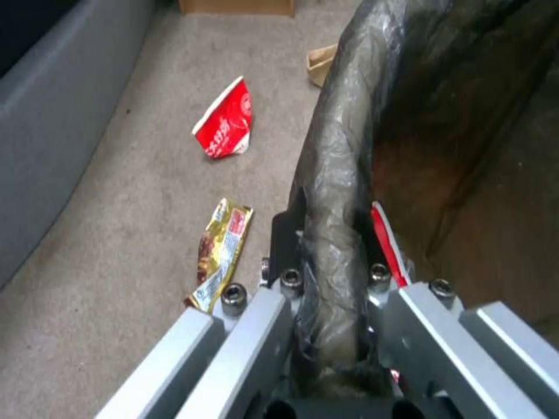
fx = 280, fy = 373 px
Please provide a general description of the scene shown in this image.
A gripper with metallic fingers is holding the rim of a dark, translucent plastic bag, the inside of which is visible on the right. To the left, a crumpled red and white item and a shiny gold wrapper lie on a beige carpet-like surface. A grey surface runs along the left side, and pieces of brown material are visible near the top.
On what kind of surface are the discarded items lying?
They are lying on a beige, carpet-like floor.
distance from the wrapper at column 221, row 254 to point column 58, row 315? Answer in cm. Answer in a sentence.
The vector from the wrapper at column 221, row 254 to point column 58, row 315 has a length of 27.0 cm.
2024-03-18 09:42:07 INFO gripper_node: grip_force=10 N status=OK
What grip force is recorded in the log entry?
The recorded grip force is 10 N.
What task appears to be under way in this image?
Collecting litter or handling a trash bag.
